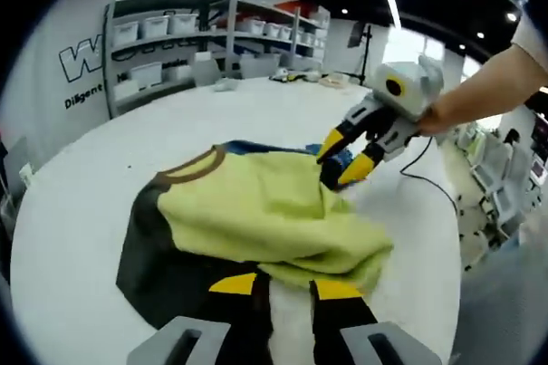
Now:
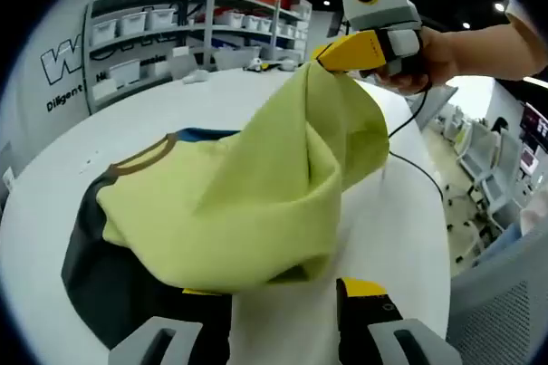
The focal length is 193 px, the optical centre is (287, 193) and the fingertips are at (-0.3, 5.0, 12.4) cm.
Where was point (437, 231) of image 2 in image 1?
[451, 243]
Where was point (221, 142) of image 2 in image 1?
[270, 156]
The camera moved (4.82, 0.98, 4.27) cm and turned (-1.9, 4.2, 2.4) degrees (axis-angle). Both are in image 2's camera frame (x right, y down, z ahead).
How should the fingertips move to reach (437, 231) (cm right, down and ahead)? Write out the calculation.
In image 1: (451, 243)
Lens distortion: too large to triangulate
Depth ~ 20.0 cm
Right of the camera ~ 20.4 cm
Down from the camera ~ 5.2 cm
Offset = (right, down, depth) - fingertips = (20.4, 5.2, 20.0) - (-0.3, 5.0, 12.4) = (20.7, 0.2, 7.6) cm
Is that point where the fingertips would close? no
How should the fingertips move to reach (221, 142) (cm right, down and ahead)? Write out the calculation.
In image 1: (270, 156)
Lens distortion: too large to triangulate
Depth ~ 27.6 cm
Right of the camera ~ -10.1 cm
Down from the camera ~ -7.8 cm
Offset = (right, down, depth) - fingertips = (-10.1, -7.8, 27.6) - (-0.3, 5.0, 12.4) = (-9.8, -12.8, 15.2) cm
Is that point where the fingertips would close? no
